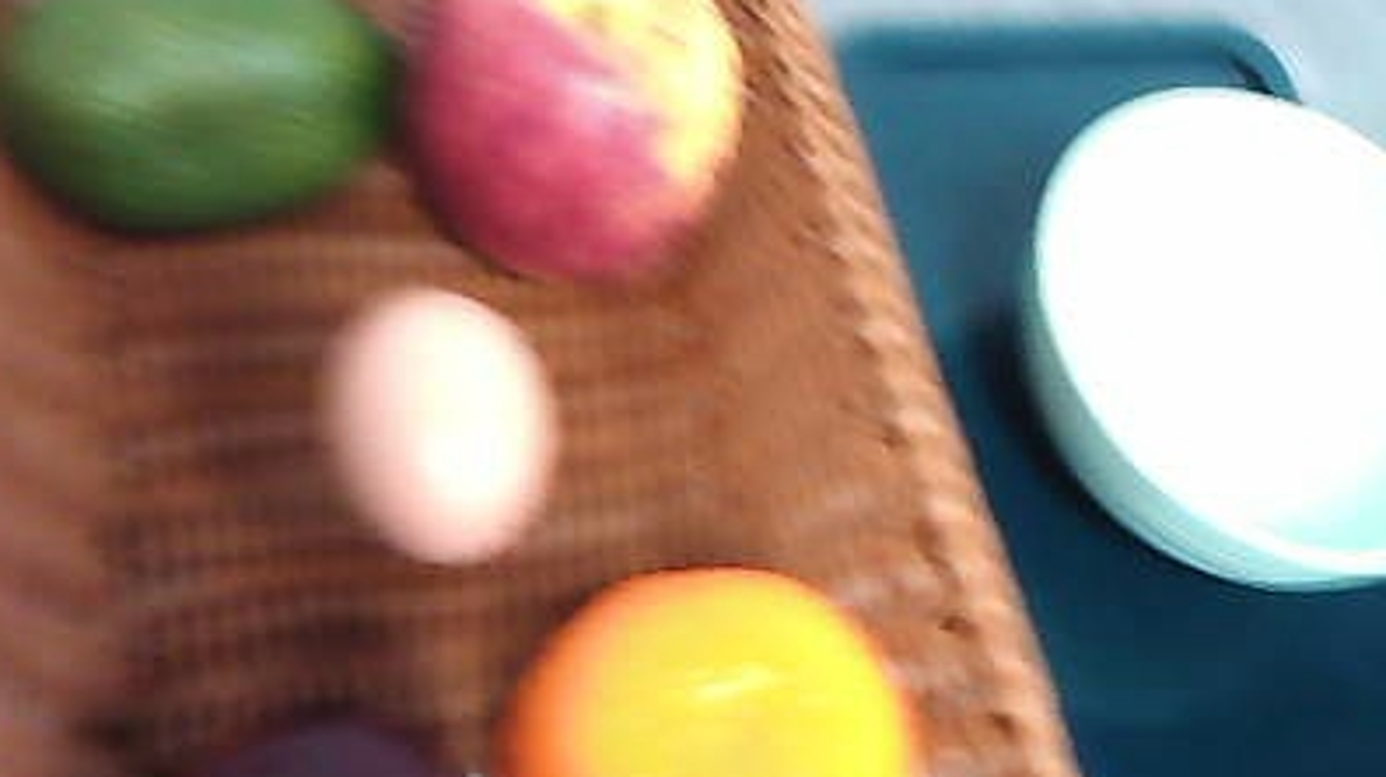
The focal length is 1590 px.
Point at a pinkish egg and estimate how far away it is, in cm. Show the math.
Location: (439, 425)
Edges: (441, 292), (441, 561)
Size in pixels = 561 − 292 = 269 px
Real size ≈ 5.8 cm
Distance = focal length × real size ÷ size in pixels = 1590 × 5.8 ÷ 269 = 34.3 cm
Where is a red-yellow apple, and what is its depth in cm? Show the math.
Location: (575, 92)
Edges: (411, 35), (719, 171)
Size in pixels = √((719 − 411)² + (171 − 35)²) = 337 px
Real size ≈ 7.1 cm
Distance = focal length × real size ÷ size in pixels = 1590 × 7.1 ÷ 337 = 33.5 cm
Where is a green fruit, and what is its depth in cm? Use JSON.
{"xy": [190, 82], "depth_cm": 32.0}
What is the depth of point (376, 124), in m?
0.356
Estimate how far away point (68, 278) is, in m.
0.338
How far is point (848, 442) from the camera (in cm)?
35.3
